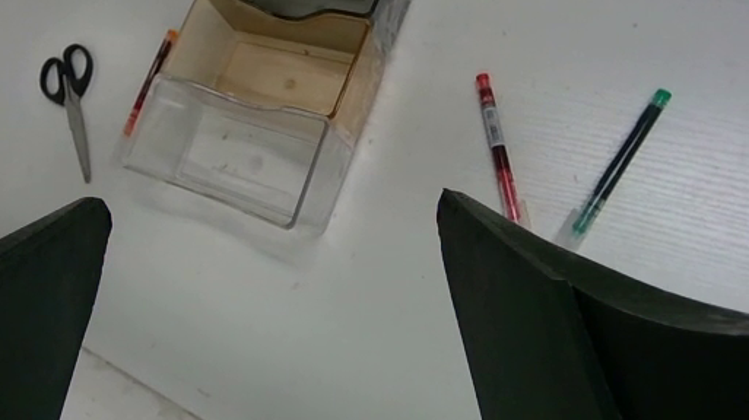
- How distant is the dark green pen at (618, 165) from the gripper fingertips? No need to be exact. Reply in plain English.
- The separation between the fingertips and the dark green pen at (618, 165) measures 31 centimetres.
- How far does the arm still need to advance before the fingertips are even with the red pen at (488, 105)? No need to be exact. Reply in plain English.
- Ignoring sideways offset, the red pen at (488, 105) is ahead of the fingertips along the approach axis by 20 centimetres.
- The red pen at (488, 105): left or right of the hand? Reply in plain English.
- To reach the red pen at (488, 105), the hand has to go right.
